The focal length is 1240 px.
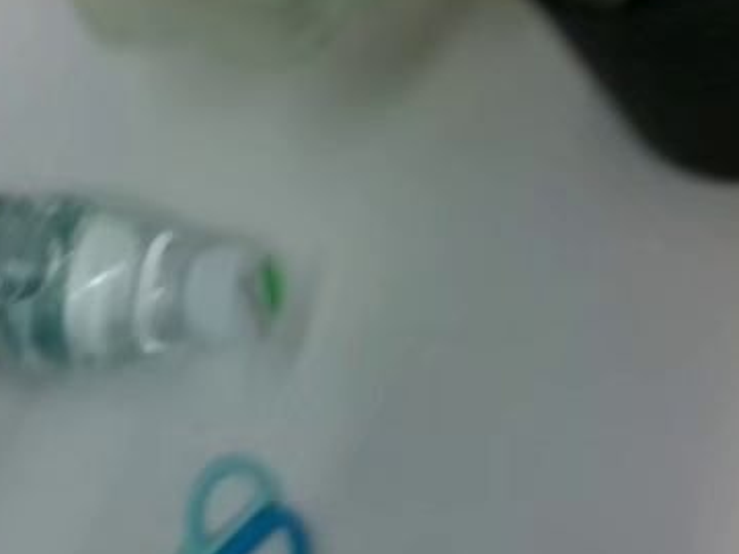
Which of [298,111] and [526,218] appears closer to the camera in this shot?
[526,218]

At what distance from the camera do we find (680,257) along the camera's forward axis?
34.7cm

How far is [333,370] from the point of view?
38.8 centimetres

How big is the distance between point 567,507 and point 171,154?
0.645 ft

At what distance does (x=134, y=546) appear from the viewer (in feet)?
1.324

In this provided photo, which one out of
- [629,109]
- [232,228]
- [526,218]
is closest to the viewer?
[629,109]

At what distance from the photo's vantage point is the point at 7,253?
1.280 feet

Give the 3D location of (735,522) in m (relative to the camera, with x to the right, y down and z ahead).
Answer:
(0.092, 0.062, 0.319)

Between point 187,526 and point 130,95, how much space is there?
0.553 feet

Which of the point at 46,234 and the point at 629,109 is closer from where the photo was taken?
the point at 629,109

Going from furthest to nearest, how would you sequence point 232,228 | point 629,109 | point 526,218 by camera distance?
point 232,228 > point 526,218 > point 629,109

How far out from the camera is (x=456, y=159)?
390mm

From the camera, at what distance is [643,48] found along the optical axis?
0.284m

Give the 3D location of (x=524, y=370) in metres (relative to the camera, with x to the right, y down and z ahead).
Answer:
(0.044, 0.027, 0.358)

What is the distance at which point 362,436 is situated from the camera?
0.376 metres

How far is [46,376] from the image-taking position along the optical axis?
44.5cm

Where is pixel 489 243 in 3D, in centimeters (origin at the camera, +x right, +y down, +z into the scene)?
(3.6, -1.0, 37.6)

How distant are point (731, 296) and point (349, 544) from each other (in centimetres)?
12.9

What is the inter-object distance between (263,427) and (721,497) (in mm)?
142

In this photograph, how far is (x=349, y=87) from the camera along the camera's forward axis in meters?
0.419

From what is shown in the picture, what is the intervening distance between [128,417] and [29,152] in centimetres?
12.6

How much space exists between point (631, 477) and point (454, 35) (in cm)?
15.4

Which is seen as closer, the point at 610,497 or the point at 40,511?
the point at 610,497
